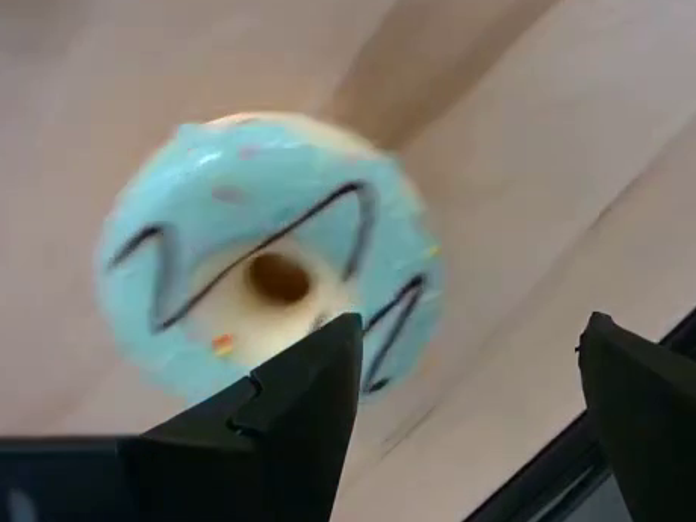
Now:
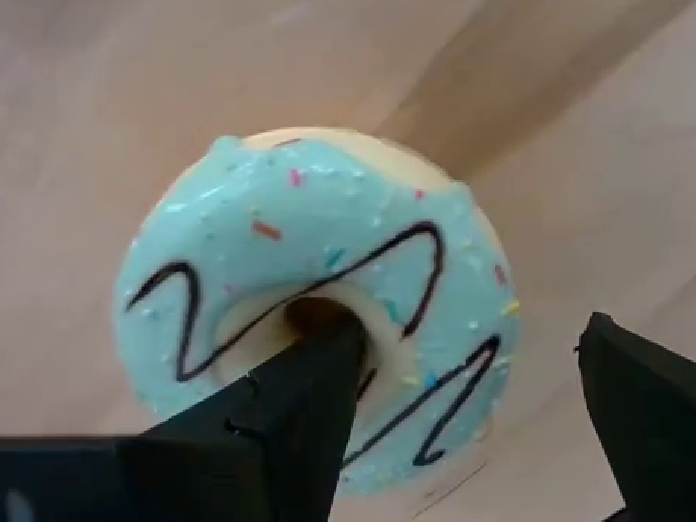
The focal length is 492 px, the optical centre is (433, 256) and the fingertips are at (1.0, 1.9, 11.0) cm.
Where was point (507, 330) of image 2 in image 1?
[431, 269]
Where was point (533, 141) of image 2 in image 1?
[447, 115]
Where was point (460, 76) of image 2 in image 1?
[382, 63]
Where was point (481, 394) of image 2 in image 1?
[414, 326]
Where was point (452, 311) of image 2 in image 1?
[381, 255]
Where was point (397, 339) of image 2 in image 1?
[337, 281]
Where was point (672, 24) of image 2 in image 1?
[549, 17]
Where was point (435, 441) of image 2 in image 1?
[377, 369]
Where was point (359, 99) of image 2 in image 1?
[299, 84]
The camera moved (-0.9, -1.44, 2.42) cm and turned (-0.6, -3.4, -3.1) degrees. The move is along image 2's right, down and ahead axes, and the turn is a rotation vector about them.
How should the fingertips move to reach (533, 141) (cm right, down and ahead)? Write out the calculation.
In image 1: (447, 115)
Lens distortion: small
Without the rotation = (447, 115) rotated by (0.6, 3.4, 3.1) degrees = (484, 111)
Disparity in x = 484 - 533 = -49 px
Pixels from centre = 484 - 433 = 51 px
Depth = (focal length × move right - pixels from centre × move ahead) / disparity = (492 × (-0.9) - 51 × 2.42) / (-49) = (-442.8 - 123.42) / (-49) = -566.22 / (-49) = 11.6 cm
Right of the camera = (x - centre x) × depth / focal length = (533 - 433) × 11.6 / 492 = 2.4 cm
Down from the camera = (y - centre y) × depth / focal length = (141 - 256) × 11.6 / 492 = -2.7 cm
From the fingertips = (right, down, depth) - fingertips = (2.4, -2.7, 11.6) - (1.0, 1.9, 11.0) = (1.4, -4.6, 0.6) cm
Between the fingers? no
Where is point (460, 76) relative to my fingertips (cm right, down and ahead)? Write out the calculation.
In image 1: (382, 63)
Lens distortion: small
Without the rotation = (382, 63) rotated by (0.6, 3.4, 3.1) degrees = (422, 56)
Disparity in x = 422 - 460 = -38 px
Pixels from centre = 422 - 433 = -11 px
Depth = (focal length × move right - pixels from centre × move ahead) / disparity = (492 × (-0.9) - (-11) × 2.42) / (-38) = (-442.8 - (-26.62)) / (-38) = -416.18 / (-38) = 11.0 cm
Right of the camera = (x - centre x) × depth / focal length = (460 - 433) × 11.0 / 492 = 0.6 cm
Down from the camera = (y - centre y) × depth / focal length = (76 - 256) × 11.0 / 492 = -4.0 cm
From the fingertips = (right, down, depth) - fingertips = (0.6, -4.0, 11.0) - (1.0, 1.9, 11.0) = (-0.4, -5.9, 0.0) cm
Between the fingers? no
